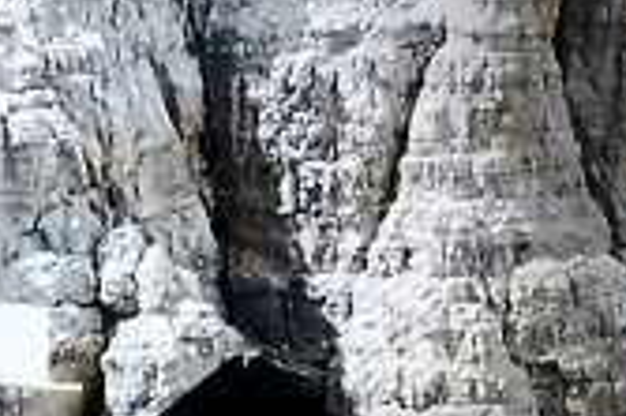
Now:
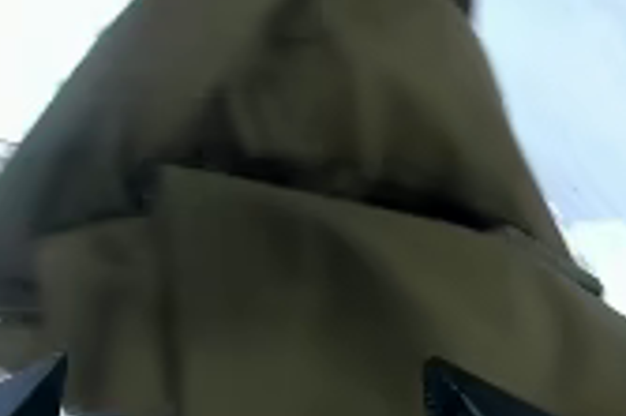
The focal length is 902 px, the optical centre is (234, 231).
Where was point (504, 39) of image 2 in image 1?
out of view
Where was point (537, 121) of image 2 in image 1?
out of view
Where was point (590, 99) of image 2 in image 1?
out of view
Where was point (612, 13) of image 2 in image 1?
out of view
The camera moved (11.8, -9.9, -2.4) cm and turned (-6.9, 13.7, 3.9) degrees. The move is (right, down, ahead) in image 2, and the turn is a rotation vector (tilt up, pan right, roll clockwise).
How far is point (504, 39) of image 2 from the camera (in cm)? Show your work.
In image 1: out of view, so can't triangulate
Depth ≈ 44.3 cm
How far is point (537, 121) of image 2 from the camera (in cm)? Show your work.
In image 1: out of view, so can't triangulate
Depth ≈ 45.6 cm
